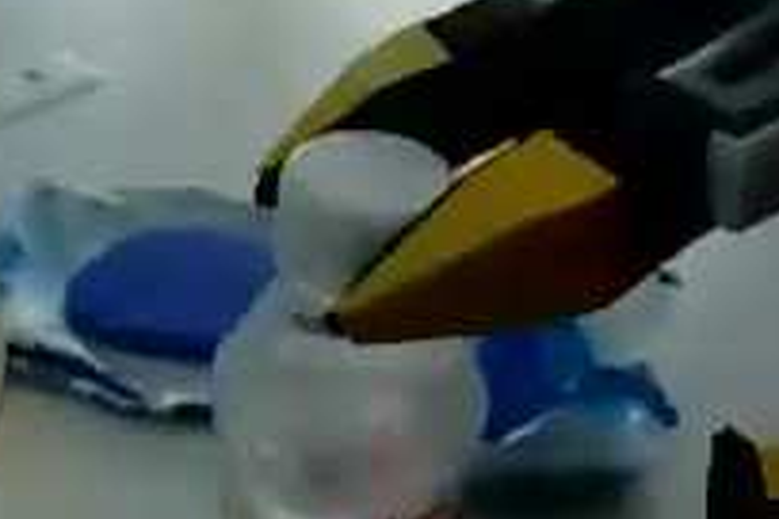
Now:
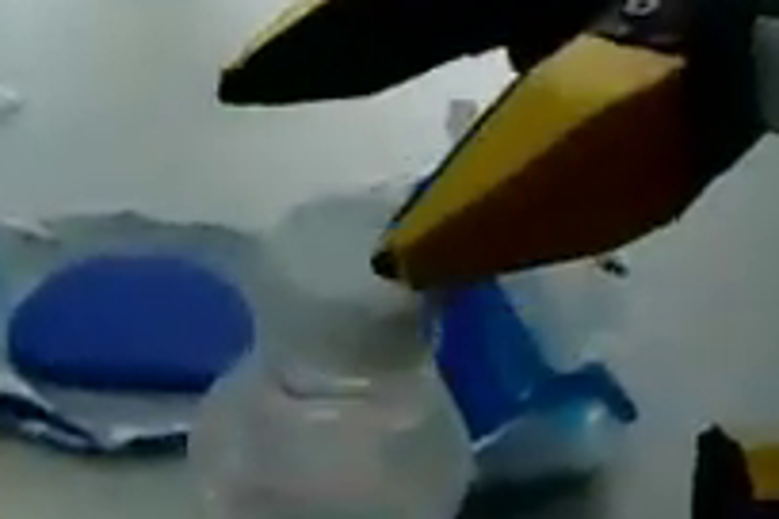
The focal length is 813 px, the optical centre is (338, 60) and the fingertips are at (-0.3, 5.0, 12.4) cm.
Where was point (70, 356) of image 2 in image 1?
[126, 322]
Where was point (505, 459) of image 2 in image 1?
[541, 450]
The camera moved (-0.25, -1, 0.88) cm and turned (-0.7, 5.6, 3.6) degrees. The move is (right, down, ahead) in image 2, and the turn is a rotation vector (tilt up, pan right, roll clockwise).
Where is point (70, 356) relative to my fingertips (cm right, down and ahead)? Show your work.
In image 1: (126, 322)
Lens distortion: too large to triangulate
Depth by eye ≈ 30.0 cm
Right of the camera ≈ -10.8 cm
Down from the camera ≈ 12.0 cm
Offset = (right, down, depth) - fingertips = (-10.8, 12.0, 30.0) - (-0.3, 5.0, 12.4) = (-10.5, 7.0, 17.6) cm
Would closing now pinch that exact spot? no
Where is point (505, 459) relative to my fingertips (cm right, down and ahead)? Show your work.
In image 1: (541, 450)
Lens distortion: too large to triangulate
Depth by eye ≈ 25.2 cm
Right of the camera ≈ 5.8 cm
Down from the camera ≈ 13.8 cm
Offset = (right, down, depth) - fingertips = (5.8, 13.8, 25.2) - (-0.3, 5.0, 12.4) = (6.1, 8.8, 12.8) cm
Would closing now pinch that exact spot? no
